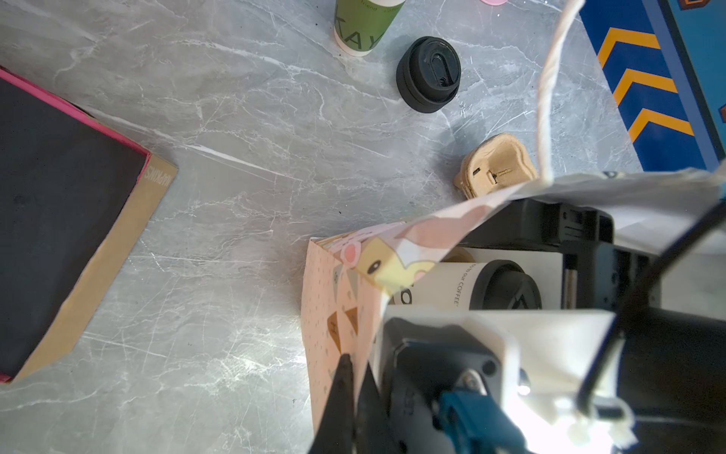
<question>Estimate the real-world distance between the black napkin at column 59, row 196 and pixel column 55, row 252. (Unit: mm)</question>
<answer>roughly 46 mm</answer>
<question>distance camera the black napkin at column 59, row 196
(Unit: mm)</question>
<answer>roughly 226 mm</answer>
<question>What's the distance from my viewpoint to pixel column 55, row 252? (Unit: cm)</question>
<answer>roughly 22.4 cm</answer>
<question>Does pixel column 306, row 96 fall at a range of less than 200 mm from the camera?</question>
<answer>nope</answer>
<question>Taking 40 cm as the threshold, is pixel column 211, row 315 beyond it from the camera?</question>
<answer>nope</answer>
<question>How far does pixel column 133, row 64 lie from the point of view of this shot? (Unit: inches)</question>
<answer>roughly 11.0 in</answer>
